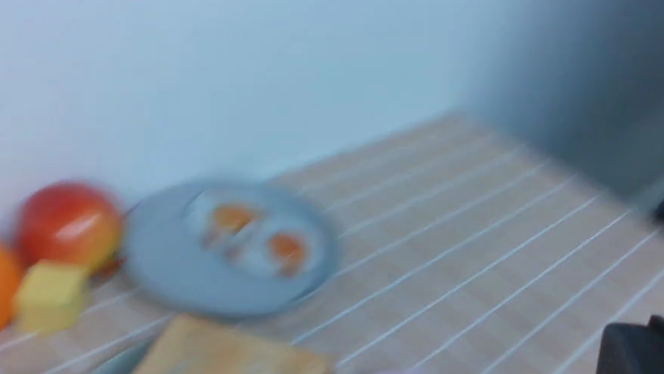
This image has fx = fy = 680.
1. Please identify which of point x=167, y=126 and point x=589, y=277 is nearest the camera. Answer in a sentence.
That's point x=167, y=126.
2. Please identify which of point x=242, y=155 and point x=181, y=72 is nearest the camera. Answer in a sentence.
That's point x=181, y=72.
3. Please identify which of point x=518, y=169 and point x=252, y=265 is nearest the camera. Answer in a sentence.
That's point x=252, y=265.
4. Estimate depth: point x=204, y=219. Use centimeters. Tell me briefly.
66.5 centimetres or so.
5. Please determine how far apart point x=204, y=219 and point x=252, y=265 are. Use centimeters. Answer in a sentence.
I get 7.2 centimetres.
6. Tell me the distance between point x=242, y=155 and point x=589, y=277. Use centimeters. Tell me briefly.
Around 40.3 centimetres.
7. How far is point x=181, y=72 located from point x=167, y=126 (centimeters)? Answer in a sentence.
It's about 5.1 centimetres.
